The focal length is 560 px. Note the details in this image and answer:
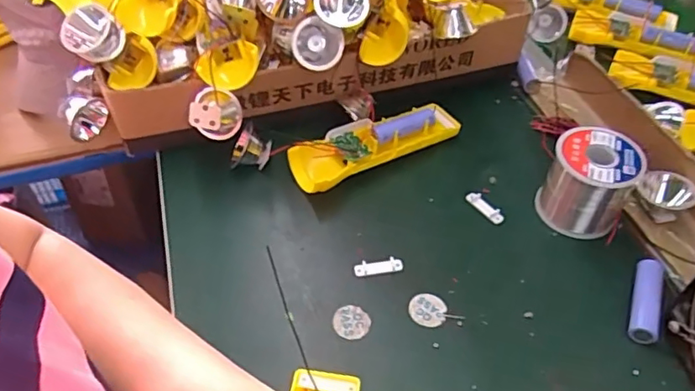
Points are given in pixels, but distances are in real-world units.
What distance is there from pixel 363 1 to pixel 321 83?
0.090 m

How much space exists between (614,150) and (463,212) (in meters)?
0.127

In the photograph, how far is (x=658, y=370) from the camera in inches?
14.95

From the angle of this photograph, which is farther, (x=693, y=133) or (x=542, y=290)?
(x=693, y=133)

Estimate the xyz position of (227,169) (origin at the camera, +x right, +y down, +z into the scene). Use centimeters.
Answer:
(-11.1, -2.4, 51.2)

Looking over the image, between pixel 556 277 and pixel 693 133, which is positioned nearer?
pixel 556 277

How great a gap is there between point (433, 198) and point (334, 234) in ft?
0.312

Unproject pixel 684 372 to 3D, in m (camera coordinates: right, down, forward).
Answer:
(0.227, 0.120, 0.376)

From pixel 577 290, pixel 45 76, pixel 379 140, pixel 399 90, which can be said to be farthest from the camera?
pixel 45 76

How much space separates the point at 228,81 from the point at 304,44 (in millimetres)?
81

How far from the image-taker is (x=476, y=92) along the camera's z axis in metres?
0.587

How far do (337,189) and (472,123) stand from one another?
0.161m

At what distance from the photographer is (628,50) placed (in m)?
0.626

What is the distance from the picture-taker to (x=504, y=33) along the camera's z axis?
1.835 feet

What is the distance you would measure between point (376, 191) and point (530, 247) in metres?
0.137

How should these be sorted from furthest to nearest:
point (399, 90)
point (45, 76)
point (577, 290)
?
1. point (45, 76)
2. point (399, 90)
3. point (577, 290)

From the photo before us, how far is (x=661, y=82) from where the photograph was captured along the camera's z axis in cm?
58.2

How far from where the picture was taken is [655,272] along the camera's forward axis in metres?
0.424

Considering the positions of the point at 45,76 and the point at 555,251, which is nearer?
the point at 555,251

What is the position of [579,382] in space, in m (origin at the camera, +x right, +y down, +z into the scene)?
(0.155, 0.125, 0.372)

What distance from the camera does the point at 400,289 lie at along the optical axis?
425mm

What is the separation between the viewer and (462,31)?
20.15 inches

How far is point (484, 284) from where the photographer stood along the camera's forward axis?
42.5 cm
